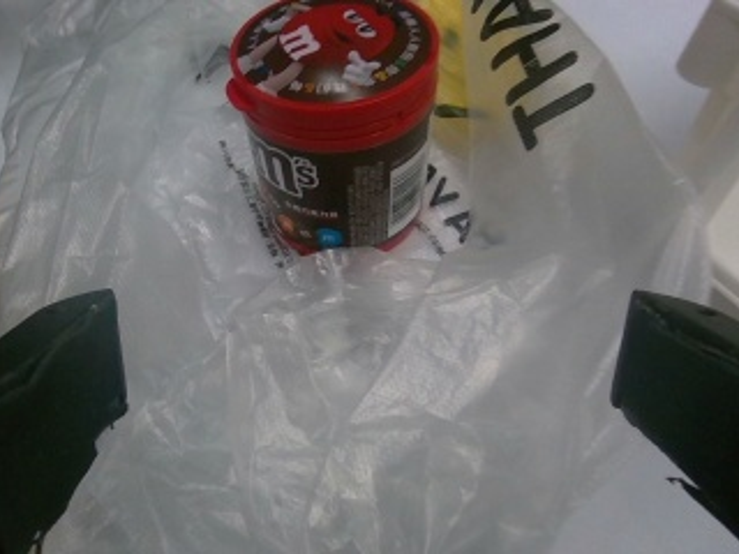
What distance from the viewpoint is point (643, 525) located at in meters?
0.147

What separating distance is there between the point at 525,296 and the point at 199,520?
106 millimetres

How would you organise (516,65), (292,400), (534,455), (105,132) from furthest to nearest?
(516,65), (105,132), (292,400), (534,455)

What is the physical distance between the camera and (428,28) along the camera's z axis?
15.3cm

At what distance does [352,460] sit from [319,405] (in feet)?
0.062

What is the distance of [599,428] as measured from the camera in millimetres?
114

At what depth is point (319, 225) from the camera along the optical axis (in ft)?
0.574

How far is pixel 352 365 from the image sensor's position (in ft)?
0.470

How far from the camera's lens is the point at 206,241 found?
195mm

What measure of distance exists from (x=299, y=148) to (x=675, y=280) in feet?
0.338

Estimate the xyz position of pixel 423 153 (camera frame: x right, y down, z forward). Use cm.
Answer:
(1.8, -4.1, 17.0)

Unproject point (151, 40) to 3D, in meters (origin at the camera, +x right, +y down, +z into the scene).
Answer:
(-0.092, -0.100, 0.203)

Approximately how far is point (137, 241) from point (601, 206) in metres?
0.141

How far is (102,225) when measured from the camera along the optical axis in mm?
150

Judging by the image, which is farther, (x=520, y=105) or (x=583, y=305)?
(x=520, y=105)

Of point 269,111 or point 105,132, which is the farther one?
point 105,132

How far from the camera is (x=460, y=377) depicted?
0.447 ft

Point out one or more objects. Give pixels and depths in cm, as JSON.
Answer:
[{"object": "jar", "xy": [336, 128], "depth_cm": 14.0}]
